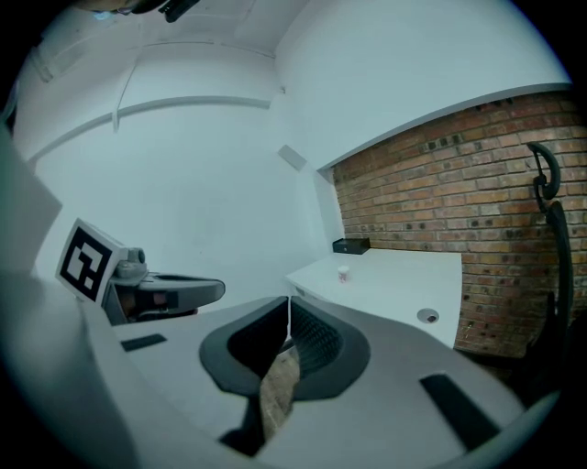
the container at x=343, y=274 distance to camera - 56.3 cm
